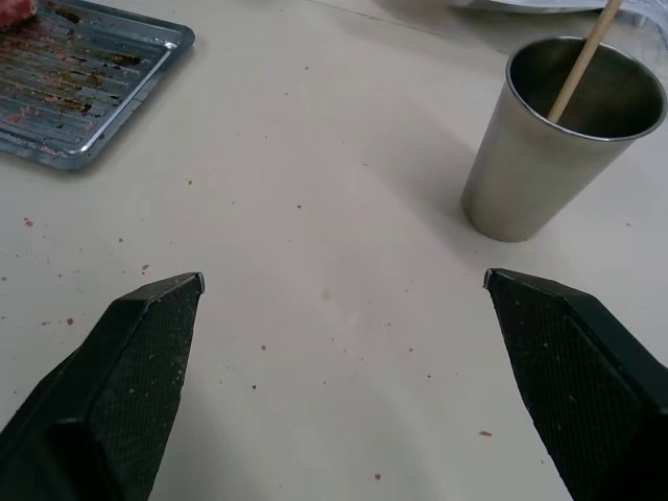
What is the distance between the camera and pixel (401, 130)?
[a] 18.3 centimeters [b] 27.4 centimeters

[b] 27.4 centimeters

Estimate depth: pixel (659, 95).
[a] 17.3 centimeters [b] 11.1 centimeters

[a] 17.3 centimeters

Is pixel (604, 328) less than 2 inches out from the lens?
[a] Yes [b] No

[b] No

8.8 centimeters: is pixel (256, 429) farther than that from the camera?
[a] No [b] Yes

[b] Yes

